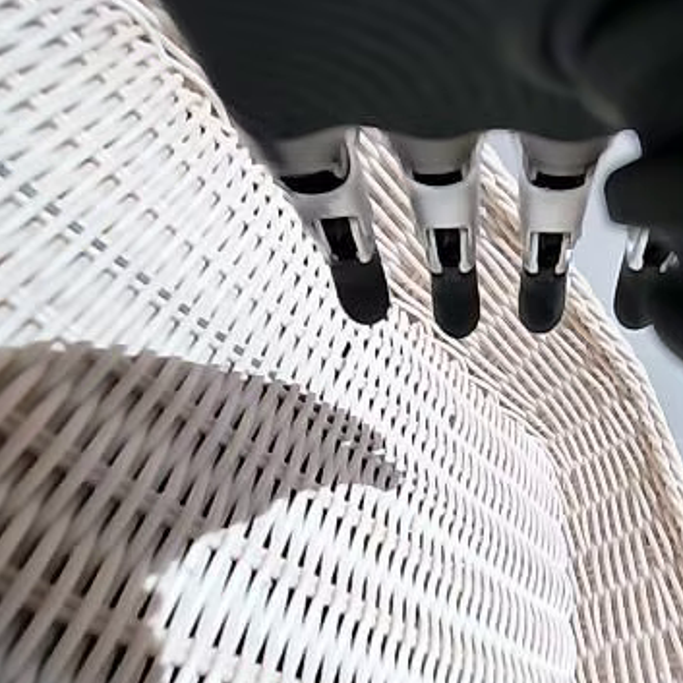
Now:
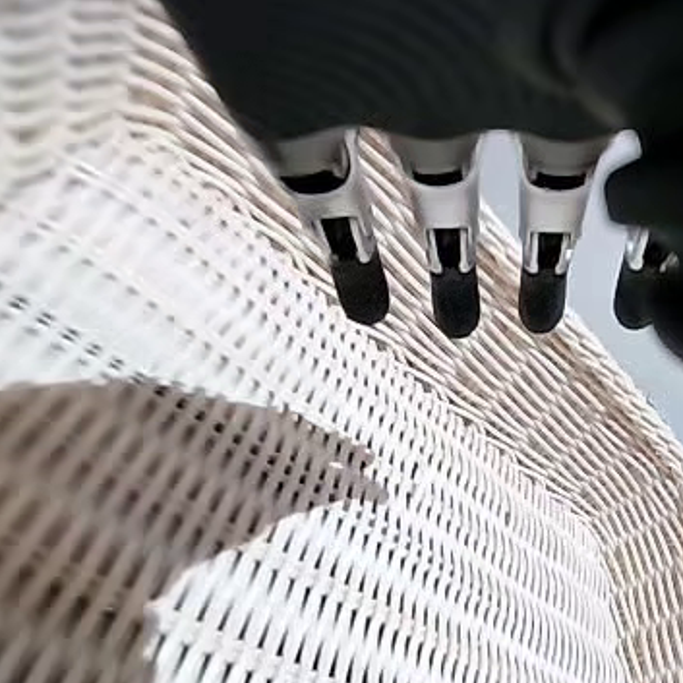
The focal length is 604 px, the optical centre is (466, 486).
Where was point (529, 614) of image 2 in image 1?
[470, 516]
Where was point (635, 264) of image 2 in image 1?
on the gripper
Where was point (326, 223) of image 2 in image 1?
on the gripper
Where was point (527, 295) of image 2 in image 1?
on the gripper
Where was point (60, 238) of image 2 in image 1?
out of view
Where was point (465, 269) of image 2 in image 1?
on the gripper
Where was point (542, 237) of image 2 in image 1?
on the gripper
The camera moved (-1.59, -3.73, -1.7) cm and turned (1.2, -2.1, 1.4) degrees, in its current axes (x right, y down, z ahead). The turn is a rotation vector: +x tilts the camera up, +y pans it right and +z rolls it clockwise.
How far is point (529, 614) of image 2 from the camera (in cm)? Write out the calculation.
Match in image 1: (470, 516)
Lens distortion: small
Corrected for the turn = (470, 516) rotated by (-1.2, 2.1, -1.4) degrees = (493, 528)
Disparity in y = 528 - 614 = -86 px
Pixels from centre = 528 - 486 = 42 px
Depth = (focal length · move down - pixels from centre · move ahead) / disparity = (604 · (-3.73) - 42 · (-1.7)) / (-86) = (-2252.92 - (-71.4)) / (-86) = -2181.52 / (-86) = 25.4 cm
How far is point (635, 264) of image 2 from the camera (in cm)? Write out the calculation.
Match in image 1: it moves with the camera, so can't triangulate
Depth ≈ 14.6 cm
